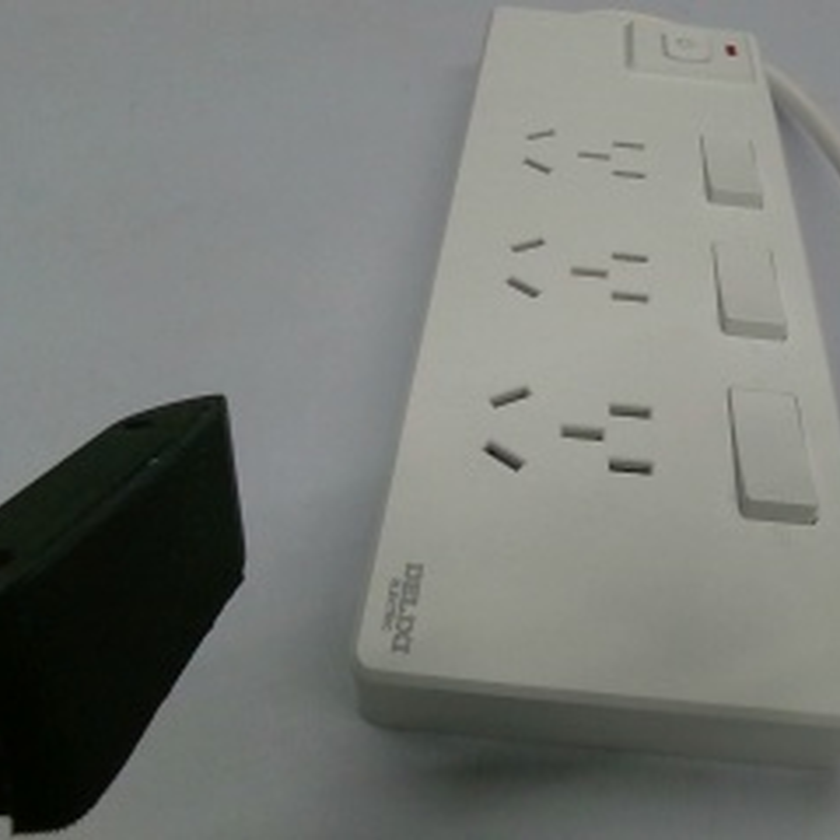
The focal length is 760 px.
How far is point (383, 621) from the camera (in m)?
0.12
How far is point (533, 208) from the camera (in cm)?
18.3
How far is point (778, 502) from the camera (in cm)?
13.6
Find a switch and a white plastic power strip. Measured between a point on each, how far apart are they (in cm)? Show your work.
Switch: pixel (775, 477), depth ≈ 14.0 cm
White plastic power strip: pixel (621, 593), depth ≈ 12.6 cm
Difference across the image ≈ 3.5 cm
Depth difference = 14.0 - 12.6 = 1.4 cm
Straight-line distance = √(difference across the image² + depth difference²) = √(3.5² + 1.4²) = 3.8 cm
